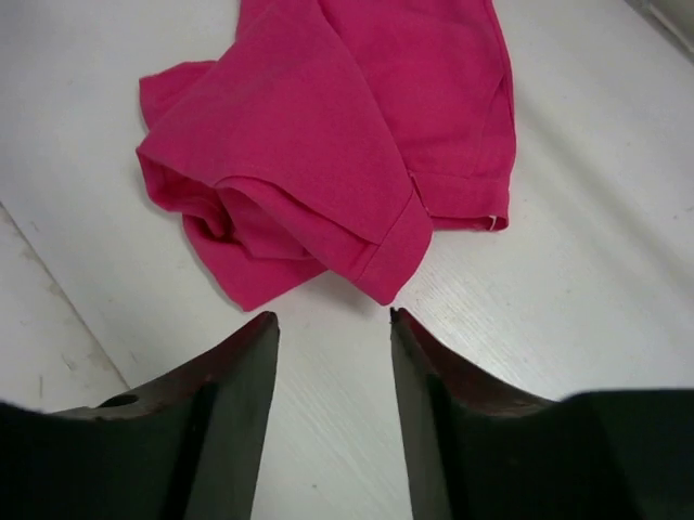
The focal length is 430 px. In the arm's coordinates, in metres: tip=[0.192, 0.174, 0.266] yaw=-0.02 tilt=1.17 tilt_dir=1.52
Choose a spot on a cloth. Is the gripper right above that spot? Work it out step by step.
Cloth: at (301, 151)
Going straight down, the gripper lands at: (326, 365)
Offset right in the picture: about -0.021 m
Offset up in the picture: about 0.151 m
Picture right, in the arm's axes = (cos(yaw), sin(yaw)) = (cos(-0.02), sin(-0.02)) = (1.000, -0.020)
Picture up, in the arm's axes = (-sin(yaw), cos(yaw)) = (0.020, 1.000)
Move = offset right * picture right + offset up * picture up = -0.021 * (1.000, -0.020) + 0.151 * (0.020, 1.000) = (-0.018, 0.151) m
Goal = tip + move = (0.192, 0.174) + (-0.018, 0.151) = (0.174, 0.325) m
Distance to move = sqrt((-0.018)^2 + 0.151^2) = 0.152 m
Lined up (within 0.02 m)? 0.152 >= 0.02, so no
